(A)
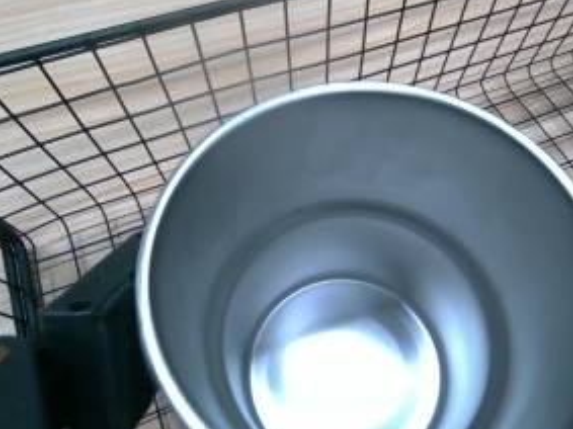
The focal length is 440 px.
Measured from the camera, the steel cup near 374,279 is 12.9 cm away.
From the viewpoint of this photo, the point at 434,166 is 9.1 cm away.
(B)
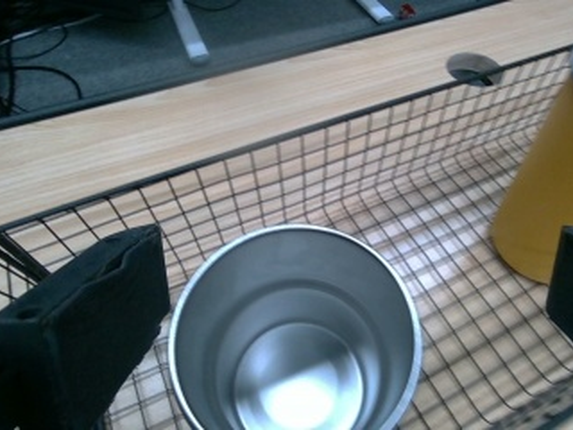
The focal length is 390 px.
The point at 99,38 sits 151.3 cm from the camera.
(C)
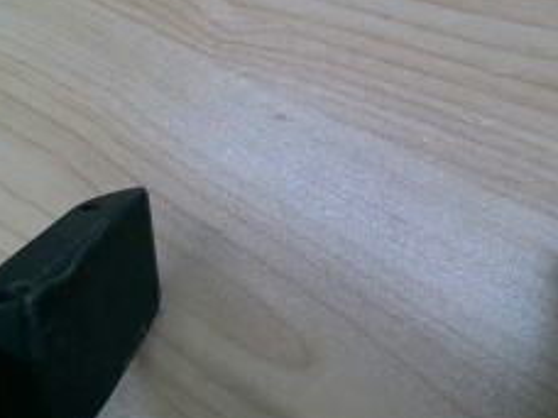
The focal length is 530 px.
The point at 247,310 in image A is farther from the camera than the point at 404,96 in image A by 2.7 cm.
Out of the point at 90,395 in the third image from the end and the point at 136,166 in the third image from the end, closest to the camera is the point at 90,395 in the third image from the end.
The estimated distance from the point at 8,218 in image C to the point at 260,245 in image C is 5.2 cm.
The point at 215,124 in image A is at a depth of 19.2 cm.
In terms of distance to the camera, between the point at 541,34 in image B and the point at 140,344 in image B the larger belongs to the point at 541,34 in image B.
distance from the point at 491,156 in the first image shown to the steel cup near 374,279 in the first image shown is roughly 5.8 cm
